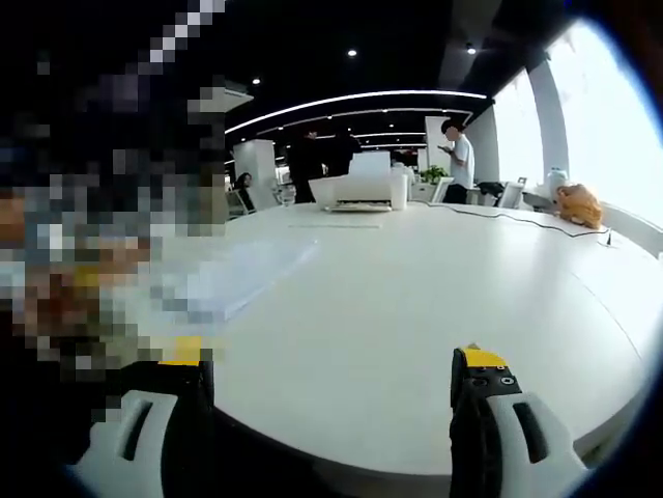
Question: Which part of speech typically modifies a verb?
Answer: An adverb typically modifies a verb.

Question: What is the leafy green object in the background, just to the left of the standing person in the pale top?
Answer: It is a plant.

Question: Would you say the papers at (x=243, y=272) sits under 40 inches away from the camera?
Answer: Yes.

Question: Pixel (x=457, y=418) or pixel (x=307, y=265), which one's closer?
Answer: Pixel (x=457, y=418).

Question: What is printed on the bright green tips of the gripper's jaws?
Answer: The tips are yellow, not green.

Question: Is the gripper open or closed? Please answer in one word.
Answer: Open

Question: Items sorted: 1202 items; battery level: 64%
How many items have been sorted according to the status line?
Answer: A total of 1202 items have been sorted.

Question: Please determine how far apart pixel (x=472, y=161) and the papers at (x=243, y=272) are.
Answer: About 116.7 inches.

